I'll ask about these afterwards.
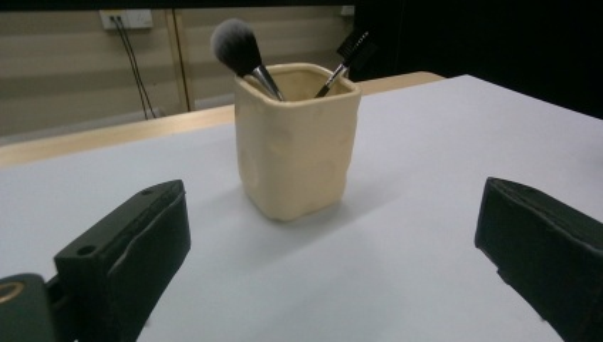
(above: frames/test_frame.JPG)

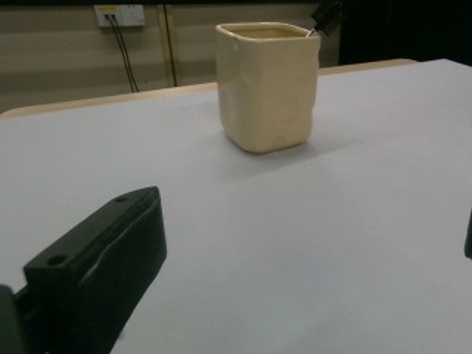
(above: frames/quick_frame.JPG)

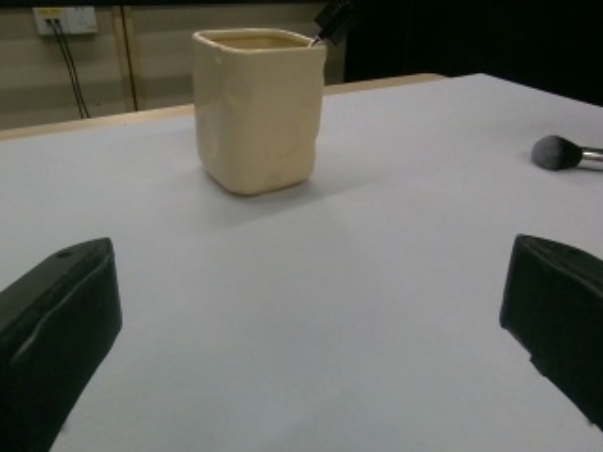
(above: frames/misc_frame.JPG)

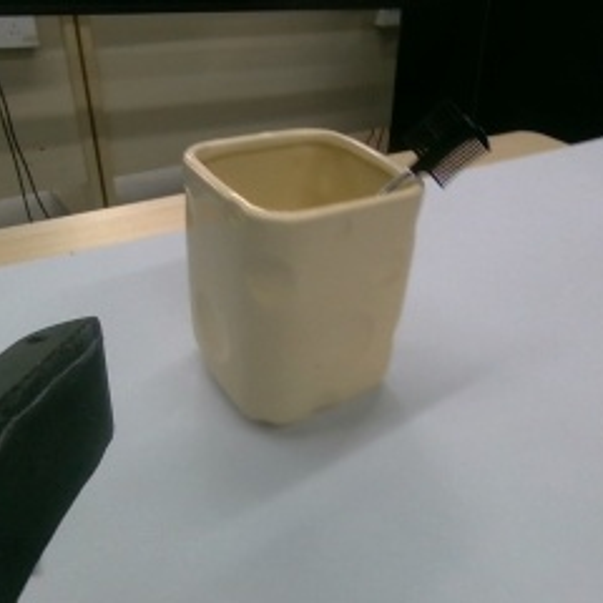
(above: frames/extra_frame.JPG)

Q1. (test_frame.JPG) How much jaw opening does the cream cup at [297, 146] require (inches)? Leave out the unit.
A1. 3.7

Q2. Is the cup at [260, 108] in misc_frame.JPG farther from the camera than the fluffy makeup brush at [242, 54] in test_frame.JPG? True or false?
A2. true

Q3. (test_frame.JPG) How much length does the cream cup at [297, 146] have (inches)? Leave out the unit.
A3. 5.3

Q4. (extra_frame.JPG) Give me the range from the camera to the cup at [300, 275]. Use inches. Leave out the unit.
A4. 7.8

